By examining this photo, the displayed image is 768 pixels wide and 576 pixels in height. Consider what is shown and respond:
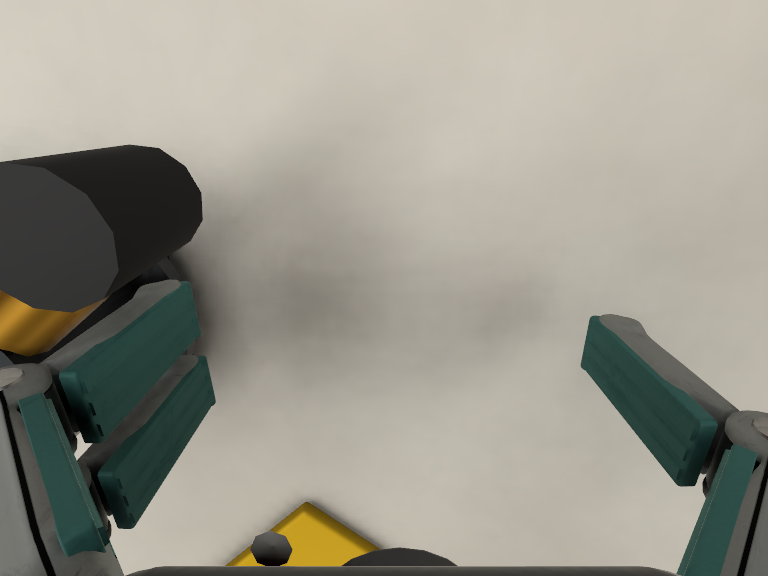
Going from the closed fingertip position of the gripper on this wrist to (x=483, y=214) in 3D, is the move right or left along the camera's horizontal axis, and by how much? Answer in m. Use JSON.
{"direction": "right", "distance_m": 0.035}

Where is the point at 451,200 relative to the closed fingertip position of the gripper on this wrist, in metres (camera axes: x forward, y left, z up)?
(0.024, -0.022, 0.050)

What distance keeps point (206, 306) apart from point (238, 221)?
4.1 cm

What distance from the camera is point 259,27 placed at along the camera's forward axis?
13.4 centimetres

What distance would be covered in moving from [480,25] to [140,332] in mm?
134

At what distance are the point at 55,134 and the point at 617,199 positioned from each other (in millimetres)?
205

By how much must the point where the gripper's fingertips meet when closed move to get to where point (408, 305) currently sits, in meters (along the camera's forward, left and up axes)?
(0.041, -0.007, 0.010)

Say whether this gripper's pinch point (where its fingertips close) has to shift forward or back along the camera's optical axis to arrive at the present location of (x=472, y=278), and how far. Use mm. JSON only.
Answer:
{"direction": "forward", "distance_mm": 36}

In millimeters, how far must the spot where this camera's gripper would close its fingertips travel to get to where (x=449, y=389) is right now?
70

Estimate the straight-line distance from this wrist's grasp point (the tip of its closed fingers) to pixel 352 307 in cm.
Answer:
4.6

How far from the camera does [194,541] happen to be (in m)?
0.232

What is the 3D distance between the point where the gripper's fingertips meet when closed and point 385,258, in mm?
44

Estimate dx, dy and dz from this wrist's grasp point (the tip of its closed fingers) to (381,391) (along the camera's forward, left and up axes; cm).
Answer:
(5.8, 0.4, -3.0)

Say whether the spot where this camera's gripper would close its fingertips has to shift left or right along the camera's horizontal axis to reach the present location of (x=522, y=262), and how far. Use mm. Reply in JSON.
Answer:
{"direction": "right", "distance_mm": 52}

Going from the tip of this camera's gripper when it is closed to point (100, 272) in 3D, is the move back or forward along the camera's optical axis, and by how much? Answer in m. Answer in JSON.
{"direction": "back", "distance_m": 0.061}

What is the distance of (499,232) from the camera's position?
16.0cm

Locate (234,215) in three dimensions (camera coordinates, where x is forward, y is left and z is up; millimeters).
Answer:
(158, 57, 28)

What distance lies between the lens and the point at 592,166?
0.150m

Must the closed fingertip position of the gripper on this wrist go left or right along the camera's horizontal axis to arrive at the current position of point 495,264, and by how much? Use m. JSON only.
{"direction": "right", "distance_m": 0.042}

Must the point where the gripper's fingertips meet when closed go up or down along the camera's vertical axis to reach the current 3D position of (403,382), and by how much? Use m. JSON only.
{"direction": "down", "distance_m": 0.025}
